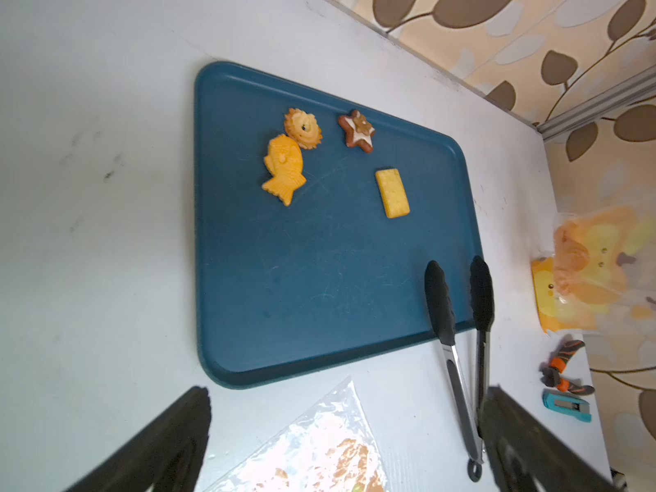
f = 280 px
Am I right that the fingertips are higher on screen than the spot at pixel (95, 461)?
yes
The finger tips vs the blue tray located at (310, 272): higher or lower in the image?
lower
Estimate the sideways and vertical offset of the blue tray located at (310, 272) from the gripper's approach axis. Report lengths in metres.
0.034m left / 0.054m down
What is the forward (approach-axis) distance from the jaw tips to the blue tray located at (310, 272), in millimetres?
approx. 163mm
